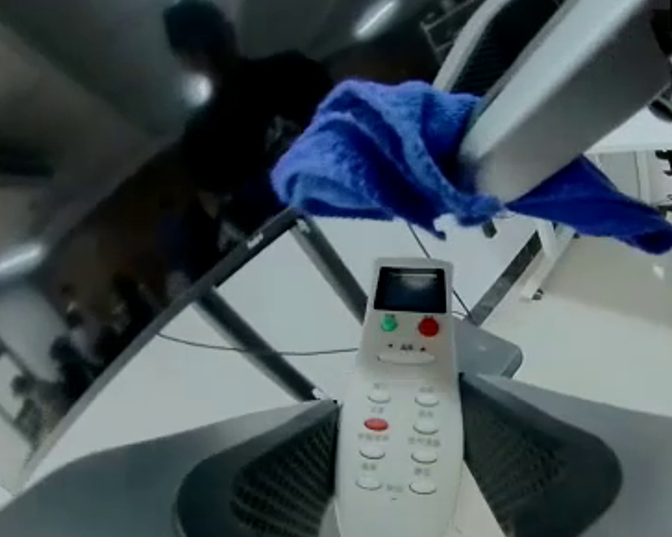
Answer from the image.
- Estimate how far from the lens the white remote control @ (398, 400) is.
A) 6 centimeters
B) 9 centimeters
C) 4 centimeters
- B) 9 centimeters
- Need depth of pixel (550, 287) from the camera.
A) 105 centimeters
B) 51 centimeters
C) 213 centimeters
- A) 105 centimeters
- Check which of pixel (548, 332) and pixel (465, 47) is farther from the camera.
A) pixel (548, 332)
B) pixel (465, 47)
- A) pixel (548, 332)
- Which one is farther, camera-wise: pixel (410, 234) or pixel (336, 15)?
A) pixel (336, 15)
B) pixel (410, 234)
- B) pixel (410, 234)
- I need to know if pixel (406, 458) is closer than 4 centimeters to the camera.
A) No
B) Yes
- A) No
